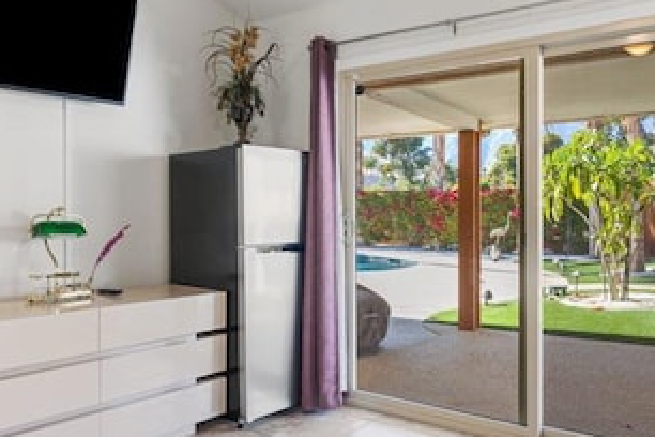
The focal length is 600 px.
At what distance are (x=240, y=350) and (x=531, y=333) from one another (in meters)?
1.58

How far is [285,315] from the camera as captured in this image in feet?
11.7

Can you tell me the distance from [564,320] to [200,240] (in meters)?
2.22

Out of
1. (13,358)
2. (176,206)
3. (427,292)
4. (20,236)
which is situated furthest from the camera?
(427,292)

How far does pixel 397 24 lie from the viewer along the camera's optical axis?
341 centimetres

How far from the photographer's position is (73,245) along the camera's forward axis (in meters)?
3.36

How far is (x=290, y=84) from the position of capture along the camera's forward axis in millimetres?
3920

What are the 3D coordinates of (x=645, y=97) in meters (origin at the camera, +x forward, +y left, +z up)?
(3.23, -1.80, 0.68)

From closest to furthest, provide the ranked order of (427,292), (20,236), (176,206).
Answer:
(20,236) → (176,206) → (427,292)

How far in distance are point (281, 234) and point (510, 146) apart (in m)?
1.40

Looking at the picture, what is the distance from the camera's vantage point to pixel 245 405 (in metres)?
3.36

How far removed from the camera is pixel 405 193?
383 centimetres

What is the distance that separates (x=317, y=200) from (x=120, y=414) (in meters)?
1.51

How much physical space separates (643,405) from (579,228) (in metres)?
1.16

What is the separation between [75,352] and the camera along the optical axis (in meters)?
2.77

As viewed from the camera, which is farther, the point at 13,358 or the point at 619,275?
the point at 619,275

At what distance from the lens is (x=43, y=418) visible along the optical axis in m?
2.68

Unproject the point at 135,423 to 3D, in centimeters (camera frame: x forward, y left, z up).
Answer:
(300, 91, -99)

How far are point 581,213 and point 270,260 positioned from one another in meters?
1.78

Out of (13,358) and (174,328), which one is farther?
(174,328)

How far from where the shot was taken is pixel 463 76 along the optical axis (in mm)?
3406

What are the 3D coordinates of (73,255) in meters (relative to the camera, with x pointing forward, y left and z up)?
(3.36, 1.33, -0.20)
